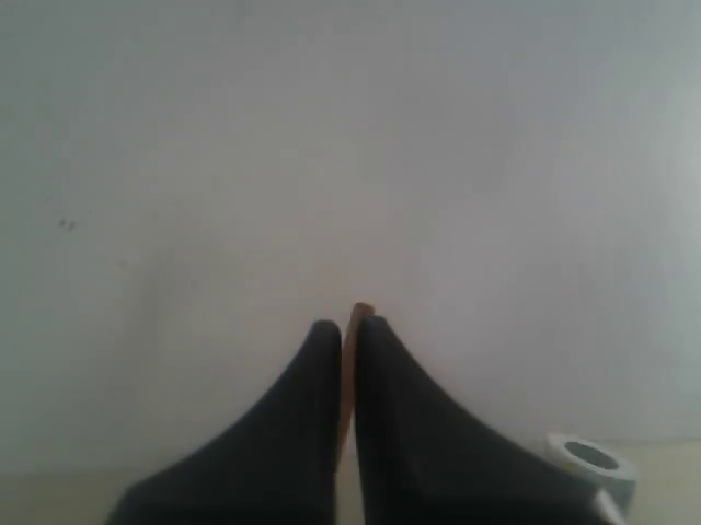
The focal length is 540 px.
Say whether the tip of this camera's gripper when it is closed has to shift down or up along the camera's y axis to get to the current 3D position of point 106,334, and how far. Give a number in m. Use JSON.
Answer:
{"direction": "down", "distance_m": 0.082}

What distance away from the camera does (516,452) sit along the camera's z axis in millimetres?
65

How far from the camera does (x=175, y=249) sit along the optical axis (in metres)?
0.672

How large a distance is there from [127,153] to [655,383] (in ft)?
3.211

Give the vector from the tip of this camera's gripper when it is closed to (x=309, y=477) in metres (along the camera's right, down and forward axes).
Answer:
(-0.006, -0.006, -0.062)

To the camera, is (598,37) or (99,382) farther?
(598,37)

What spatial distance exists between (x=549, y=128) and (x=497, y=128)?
8.5 centimetres

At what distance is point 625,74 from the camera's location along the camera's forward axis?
2.760ft

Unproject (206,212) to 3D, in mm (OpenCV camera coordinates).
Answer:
(-180, -32, 685)

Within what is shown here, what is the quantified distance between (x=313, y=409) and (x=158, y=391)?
2.215 ft

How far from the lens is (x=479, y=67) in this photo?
79.8 centimetres

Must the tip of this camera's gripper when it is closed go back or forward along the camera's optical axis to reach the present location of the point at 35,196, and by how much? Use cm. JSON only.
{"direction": "forward", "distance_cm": 47.4}

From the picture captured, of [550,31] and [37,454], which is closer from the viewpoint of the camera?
[37,454]

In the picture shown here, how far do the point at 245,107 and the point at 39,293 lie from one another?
324 millimetres

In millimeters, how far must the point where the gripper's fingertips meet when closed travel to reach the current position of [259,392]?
683

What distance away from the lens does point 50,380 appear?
24.49 inches

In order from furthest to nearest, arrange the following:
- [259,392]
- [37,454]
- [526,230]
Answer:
[526,230] → [259,392] → [37,454]

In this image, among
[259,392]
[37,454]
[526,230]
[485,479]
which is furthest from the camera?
[526,230]

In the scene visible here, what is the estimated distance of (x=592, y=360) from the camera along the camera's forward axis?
0.969 meters

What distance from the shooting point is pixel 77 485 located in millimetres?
643

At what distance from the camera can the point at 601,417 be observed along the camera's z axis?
38.41 inches

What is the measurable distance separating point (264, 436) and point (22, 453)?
0.690m

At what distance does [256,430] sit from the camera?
0.238 feet

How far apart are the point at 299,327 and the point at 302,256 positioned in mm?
105

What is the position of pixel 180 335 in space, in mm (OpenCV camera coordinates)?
(-215, 124, 691)

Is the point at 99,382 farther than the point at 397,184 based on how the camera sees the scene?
No

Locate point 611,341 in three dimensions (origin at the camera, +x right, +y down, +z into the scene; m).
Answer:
(0.462, 0.182, 0.955)
